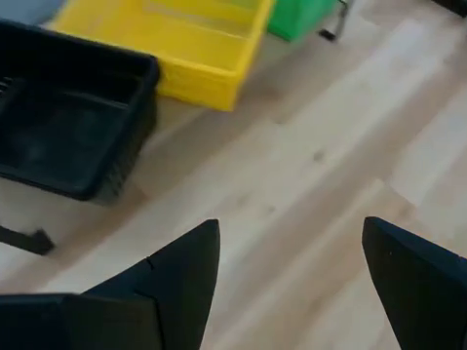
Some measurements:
In camera coordinates, the black basket at 52,91 has a depth of 11 inches.
Pointing the fingers straight at the black basket at 52,91 calls for a shift of 8 inches left and 1 inch up.
The fingertips would draw level with the green basket at 299,14 after a forward move of 9 inches.
